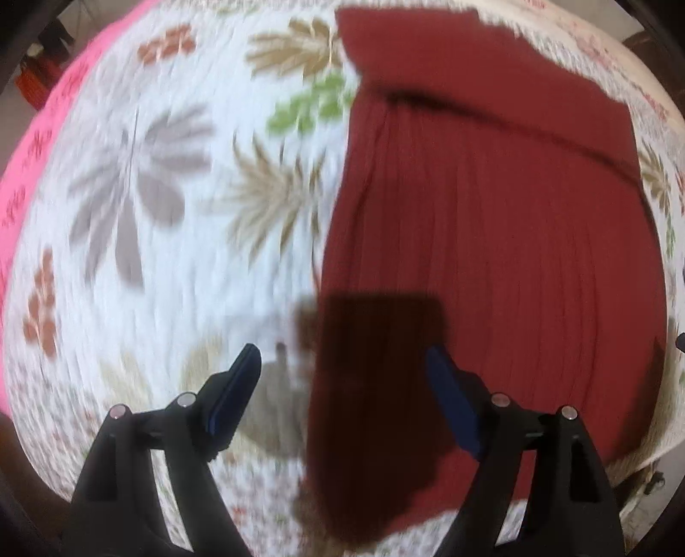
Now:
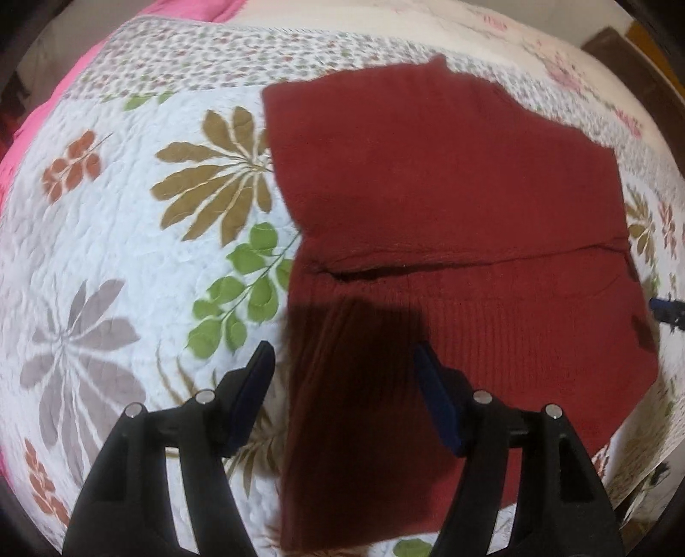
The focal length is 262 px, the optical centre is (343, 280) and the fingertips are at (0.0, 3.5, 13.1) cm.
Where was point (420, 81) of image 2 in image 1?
[456, 23]
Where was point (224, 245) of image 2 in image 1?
[305, 79]
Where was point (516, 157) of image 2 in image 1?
[528, 78]
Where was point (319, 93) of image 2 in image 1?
[378, 16]
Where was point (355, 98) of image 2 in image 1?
[404, 22]
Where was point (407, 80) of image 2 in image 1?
[444, 19]
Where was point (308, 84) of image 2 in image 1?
[369, 10]
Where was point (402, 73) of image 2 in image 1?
[442, 16]
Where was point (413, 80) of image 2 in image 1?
[449, 20]
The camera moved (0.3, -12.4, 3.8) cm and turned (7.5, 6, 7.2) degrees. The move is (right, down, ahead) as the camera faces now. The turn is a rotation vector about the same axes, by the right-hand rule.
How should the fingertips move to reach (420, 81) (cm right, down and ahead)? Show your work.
Match in image 1: (456, 23)
Lens distortion: too large to triangulate
Estimated depth ≈ 20.1 cm
Right of the camera ≈ 7.8 cm
Down from the camera ≈ -20.3 cm
From the fingertips = (right, down, depth) − fingertips = (7.8, -20.3, 20.1) − (0.0, 3.5, 13.1) = (7.8, -23.8, 7.0) cm
Between the fingers? no
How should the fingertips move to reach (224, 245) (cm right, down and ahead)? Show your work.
Match in image 1: (305, 79)
Lens distortion: too large to triangulate
Estimated depth ≈ 15.7 cm
Right of the camera ≈ -7.8 cm
Down from the camera ≈ -2.3 cm
From the fingertips = (right, down, depth) − fingertips = (-7.8, -2.3, 15.7) − (0.0, 3.5, 13.1) = (-7.8, -5.8, 2.6) cm
Between the fingers? no
